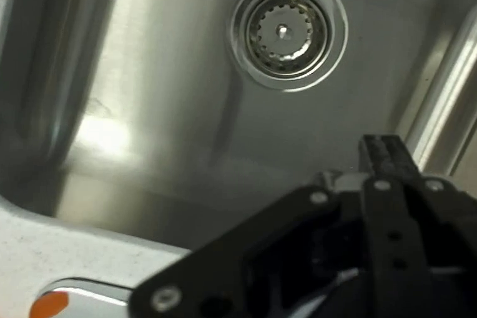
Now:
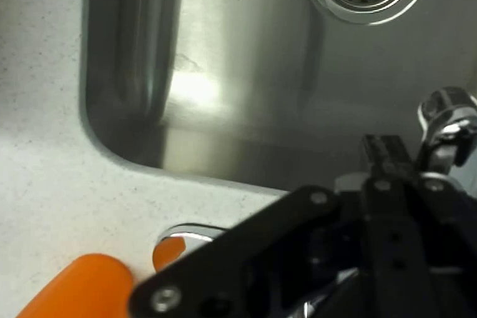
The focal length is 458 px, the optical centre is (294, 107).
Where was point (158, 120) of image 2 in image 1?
[59, 164]
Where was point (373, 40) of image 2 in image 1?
[286, 105]
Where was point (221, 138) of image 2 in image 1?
[126, 188]
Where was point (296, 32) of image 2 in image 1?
[214, 90]
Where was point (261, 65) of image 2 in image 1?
[176, 118]
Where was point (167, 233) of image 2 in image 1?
[49, 288]
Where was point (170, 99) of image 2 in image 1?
[76, 143]
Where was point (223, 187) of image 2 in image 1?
[120, 241]
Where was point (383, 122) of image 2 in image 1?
[289, 184]
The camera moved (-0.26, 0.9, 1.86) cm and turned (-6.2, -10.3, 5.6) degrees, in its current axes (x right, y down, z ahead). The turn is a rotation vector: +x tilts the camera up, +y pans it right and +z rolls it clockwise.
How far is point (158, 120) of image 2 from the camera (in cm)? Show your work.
Match in image 1: (59, 164)
Lens distortion: small
Without the rotation = (59, 164) rotated by (6.2, 10.3, -5.6) degrees = (160, 129)
Disparity in y = 129 - 120 = 9 px, too small to triangulate
Estimated depth: about 43.0 cm
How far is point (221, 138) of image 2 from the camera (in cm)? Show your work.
Match in image 1: (126, 188)
Lens distortion: small
Without the rotation = (126, 188) rotated by (6.2, 10.3, -5.6) degrees = (222, 146)
Disparity in y = 146 - 138 = 8 px, too small to triangulate
Estimated depth: about 43.6 cm
